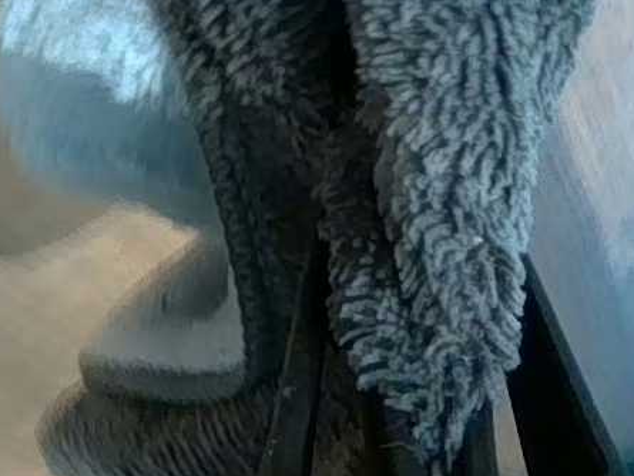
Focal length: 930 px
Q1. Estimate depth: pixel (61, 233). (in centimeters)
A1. 34.1 cm.

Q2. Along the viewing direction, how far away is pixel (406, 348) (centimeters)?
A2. 9.3 cm.

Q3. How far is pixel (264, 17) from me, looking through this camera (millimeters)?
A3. 107 mm.

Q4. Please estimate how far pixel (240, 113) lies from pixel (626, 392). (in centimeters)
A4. 51.2 cm.

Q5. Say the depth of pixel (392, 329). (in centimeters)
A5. 9.3 cm.

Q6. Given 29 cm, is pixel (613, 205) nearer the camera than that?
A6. No.

